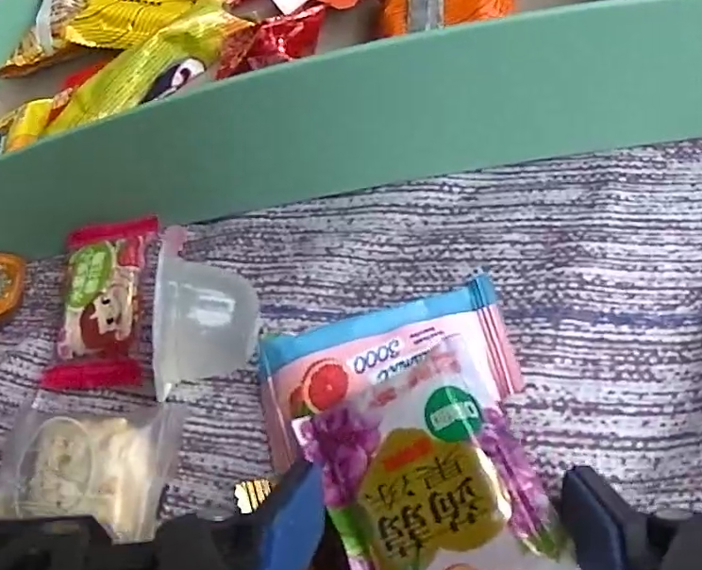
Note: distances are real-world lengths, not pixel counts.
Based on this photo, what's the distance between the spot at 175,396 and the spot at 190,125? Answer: ~8.7 cm
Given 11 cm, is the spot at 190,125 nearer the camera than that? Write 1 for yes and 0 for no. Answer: 0
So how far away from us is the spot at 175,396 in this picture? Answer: ~21.9 cm
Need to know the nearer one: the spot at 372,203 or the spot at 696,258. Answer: the spot at 696,258
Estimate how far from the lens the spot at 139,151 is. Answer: ~23.1 cm
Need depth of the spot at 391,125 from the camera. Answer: ~21.7 cm
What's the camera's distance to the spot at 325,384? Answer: ~18.6 cm
